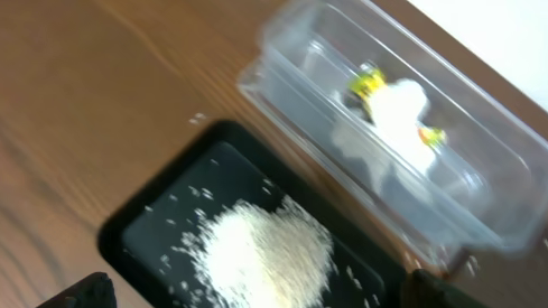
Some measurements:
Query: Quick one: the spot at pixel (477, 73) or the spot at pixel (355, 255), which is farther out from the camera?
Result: The spot at pixel (477, 73)
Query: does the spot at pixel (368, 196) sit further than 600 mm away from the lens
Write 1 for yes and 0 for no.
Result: 0
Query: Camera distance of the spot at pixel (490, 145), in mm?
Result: Around 423 mm
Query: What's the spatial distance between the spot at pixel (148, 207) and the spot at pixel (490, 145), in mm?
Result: Around 385 mm
